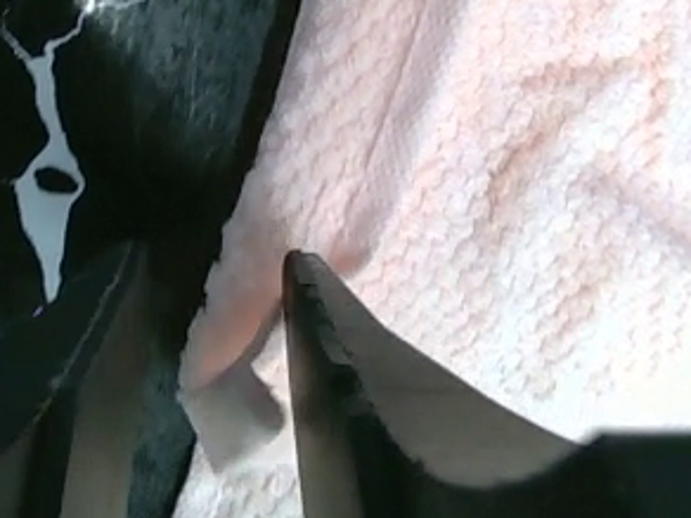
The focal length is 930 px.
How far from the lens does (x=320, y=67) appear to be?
153 mm

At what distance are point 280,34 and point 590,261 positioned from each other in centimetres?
8.0

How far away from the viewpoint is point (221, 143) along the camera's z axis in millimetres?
155

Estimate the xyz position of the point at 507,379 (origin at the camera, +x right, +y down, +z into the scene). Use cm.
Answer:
(3.2, 2.4, 19.7)

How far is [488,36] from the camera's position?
163 mm

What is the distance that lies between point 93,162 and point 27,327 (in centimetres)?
4.8

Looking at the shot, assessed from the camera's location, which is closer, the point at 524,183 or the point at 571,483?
the point at 571,483

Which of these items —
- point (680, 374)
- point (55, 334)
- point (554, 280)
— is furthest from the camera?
point (680, 374)

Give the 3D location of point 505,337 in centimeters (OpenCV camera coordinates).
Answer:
(3.2, 1.5, 19.4)

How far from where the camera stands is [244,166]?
158 millimetres

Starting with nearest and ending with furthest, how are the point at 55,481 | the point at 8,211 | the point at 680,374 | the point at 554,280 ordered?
the point at 55,481 < the point at 8,211 < the point at 554,280 < the point at 680,374

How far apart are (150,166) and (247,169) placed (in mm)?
17

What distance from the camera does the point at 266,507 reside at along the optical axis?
7.26 inches

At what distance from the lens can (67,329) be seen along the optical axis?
0.10 metres

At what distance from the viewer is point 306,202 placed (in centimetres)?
15.9

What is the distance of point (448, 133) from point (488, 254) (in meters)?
0.03

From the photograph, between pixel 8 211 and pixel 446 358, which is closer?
pixel 8 211

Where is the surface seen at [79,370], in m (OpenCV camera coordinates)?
(-0.027, 0.011, 0.093)

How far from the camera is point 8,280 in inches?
5.78

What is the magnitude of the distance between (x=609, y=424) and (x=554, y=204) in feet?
0.19

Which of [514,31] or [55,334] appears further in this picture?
[514,31]

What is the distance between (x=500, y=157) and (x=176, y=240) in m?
0.06

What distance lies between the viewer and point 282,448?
0.18 metres
